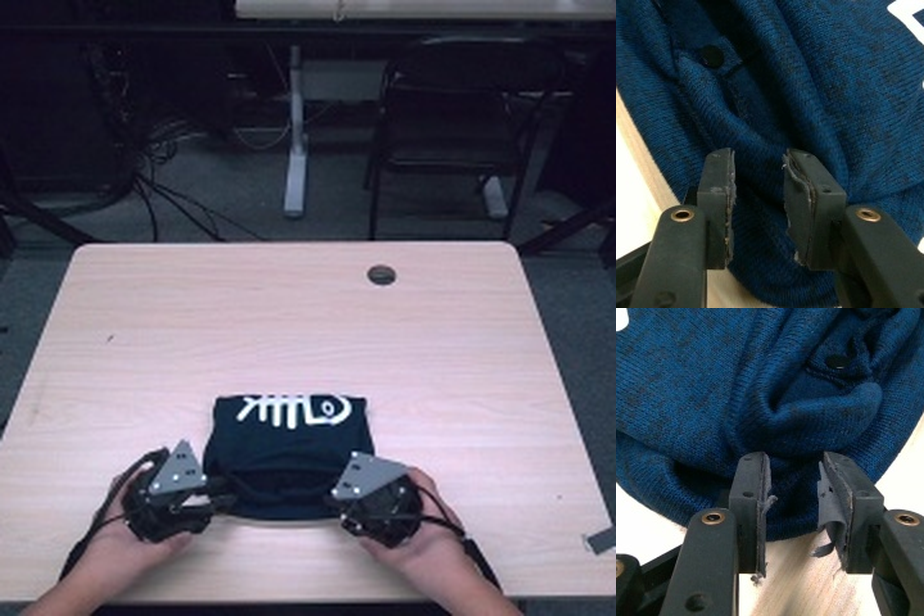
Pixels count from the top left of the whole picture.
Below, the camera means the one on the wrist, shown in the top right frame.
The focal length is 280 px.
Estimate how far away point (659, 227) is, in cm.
6.4
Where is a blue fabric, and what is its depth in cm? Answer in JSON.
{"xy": [849, 96], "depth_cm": 11.1}
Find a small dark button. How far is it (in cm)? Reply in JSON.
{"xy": [711, 54], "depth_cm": 13.5}
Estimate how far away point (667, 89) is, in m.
0.130
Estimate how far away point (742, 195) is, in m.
0.102
